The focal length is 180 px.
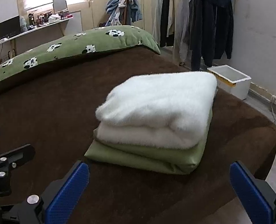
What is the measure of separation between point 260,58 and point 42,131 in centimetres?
157.1

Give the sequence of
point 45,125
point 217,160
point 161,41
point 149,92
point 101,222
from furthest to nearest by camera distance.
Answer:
point 161,41 → point 45,125 → point 149,92 → point 217,160 → point 101,222

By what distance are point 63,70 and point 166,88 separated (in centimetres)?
77.9

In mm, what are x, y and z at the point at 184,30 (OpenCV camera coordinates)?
(378, -690, 1331)

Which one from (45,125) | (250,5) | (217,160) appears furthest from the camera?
(250,5)

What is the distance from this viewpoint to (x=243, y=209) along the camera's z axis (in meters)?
0.613

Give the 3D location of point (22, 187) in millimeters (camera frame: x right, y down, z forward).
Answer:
(-309, 192, 358)

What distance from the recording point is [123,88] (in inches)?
18.16

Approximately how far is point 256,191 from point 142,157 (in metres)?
0.321

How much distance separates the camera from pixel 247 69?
133.1cm

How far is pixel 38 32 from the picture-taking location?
191.5 centimetres

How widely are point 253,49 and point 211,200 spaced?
4.607 feet

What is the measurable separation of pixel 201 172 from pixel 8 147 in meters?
0.612

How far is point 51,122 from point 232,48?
1.583 m

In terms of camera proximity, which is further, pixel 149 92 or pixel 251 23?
pixel 251 23

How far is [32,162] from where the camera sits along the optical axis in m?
0.429

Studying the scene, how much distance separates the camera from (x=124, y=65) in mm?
931

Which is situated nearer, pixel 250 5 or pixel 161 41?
pixel 250 5

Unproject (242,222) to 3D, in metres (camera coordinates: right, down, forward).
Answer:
(0.444, 0.493, 0.564)

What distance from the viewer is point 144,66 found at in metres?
0.879

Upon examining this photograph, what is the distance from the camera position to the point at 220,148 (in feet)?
1.290

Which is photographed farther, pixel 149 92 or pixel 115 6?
pixel 115 6

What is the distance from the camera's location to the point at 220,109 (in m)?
0.519
